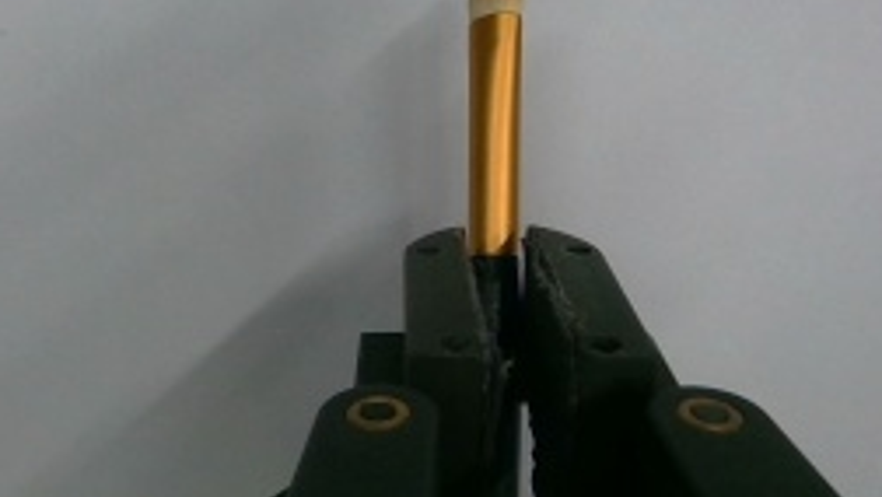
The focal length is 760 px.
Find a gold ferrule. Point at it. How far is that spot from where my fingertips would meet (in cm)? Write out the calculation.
Where the fingertips would meet: at (495, 295), depth ≈ 11.4 cm
Gold ferrule: at (495, 26), depth ≈ 9.1 cm
Forward = object depth − fingertip depth = 9.1 − 11.4 = -2.3 cm
Right of the fingertips ≈ -0.2 cm
Down from the fingertips ≈ -3.4 cm
Straight-line distance = √(forward² + right² + down²) = √((-2.3)² + (-0.2)² + (-3.4)²) = 4.1 cm
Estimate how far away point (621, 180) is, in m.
0.132
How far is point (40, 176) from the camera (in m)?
0.125
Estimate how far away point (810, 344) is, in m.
0.129
